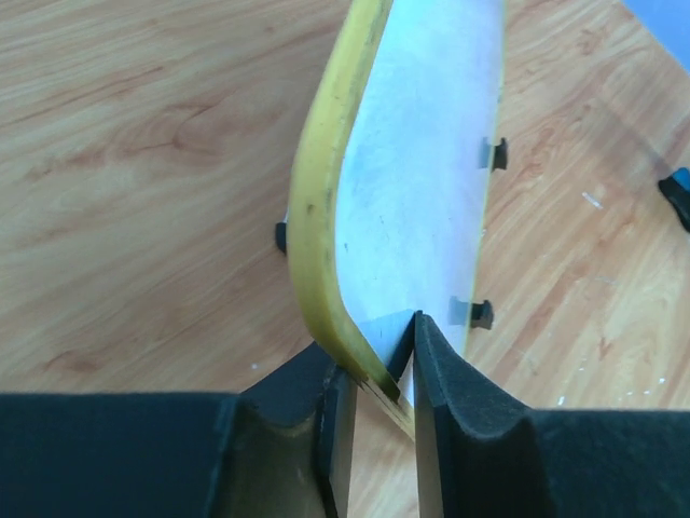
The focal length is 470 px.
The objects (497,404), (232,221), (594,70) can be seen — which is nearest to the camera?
(497,404)

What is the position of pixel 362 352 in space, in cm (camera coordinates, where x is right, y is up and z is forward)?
(0.4, -1.9, 9.5)

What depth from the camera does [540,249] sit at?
410 mm

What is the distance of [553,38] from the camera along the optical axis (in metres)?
0.549

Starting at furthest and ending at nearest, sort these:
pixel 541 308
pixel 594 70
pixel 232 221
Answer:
pixel 594 70
pixel 541 308
pixel 232 221

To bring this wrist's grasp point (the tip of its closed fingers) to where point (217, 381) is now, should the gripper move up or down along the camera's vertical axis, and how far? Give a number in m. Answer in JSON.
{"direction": "down", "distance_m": 0.053}

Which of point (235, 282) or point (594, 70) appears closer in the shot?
point (235, 282)

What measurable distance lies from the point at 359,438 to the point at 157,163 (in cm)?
22.4

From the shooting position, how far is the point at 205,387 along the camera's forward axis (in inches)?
11.01

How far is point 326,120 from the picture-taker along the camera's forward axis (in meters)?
0.074

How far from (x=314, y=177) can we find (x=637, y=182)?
0.547m

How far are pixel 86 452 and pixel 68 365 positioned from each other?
0.877 ft

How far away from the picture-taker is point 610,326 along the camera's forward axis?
1.322 feet

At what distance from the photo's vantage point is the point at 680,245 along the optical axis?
0.483 m

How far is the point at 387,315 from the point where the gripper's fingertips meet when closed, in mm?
37

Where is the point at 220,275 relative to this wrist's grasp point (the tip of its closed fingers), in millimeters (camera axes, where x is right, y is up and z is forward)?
(-92, 9, 159)

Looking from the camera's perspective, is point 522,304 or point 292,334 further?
point 522,304

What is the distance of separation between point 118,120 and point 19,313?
13.8 centimetres

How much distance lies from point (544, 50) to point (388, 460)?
1.618ft

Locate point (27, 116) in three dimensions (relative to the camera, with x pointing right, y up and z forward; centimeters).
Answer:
(-19.6, 8.9, 30.6)

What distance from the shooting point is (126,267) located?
29.1cm

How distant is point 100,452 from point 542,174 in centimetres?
47.8

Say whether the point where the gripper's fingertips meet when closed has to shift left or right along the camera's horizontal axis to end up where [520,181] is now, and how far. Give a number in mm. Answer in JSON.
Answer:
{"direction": "right", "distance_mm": 155}

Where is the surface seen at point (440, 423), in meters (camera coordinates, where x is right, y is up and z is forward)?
(0.014, -0.024, 0.067)

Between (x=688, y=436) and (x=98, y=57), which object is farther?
(x=98, y=57)

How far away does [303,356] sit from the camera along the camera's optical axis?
0.103m

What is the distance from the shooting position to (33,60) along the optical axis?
0.321 meters
